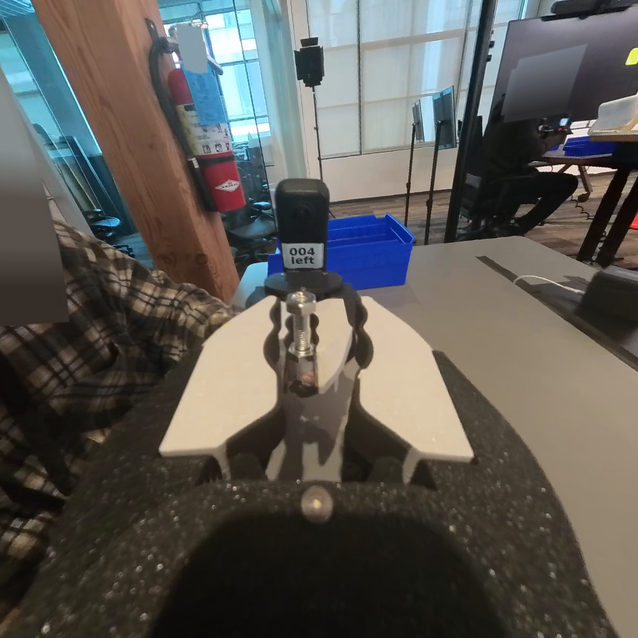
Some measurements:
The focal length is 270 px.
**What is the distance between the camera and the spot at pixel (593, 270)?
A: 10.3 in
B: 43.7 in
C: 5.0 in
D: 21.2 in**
D: 21.2 in

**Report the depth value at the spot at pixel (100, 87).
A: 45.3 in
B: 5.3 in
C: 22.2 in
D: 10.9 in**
C: 22.2 in

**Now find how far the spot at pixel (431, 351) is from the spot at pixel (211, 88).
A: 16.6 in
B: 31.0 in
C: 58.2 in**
B: 31.0 in

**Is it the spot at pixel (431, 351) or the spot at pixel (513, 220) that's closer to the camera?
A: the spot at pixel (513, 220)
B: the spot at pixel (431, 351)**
B: the spot at pixel (431, 351)

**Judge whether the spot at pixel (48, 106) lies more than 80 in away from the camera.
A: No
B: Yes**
B: Yes

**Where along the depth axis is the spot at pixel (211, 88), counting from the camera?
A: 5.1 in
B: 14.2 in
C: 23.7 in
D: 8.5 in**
C: 23.7 in

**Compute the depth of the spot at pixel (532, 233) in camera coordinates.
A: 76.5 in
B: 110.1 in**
B: 110.1 in

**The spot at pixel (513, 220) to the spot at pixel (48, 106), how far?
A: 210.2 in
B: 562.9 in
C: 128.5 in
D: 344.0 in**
A: 210.2 in

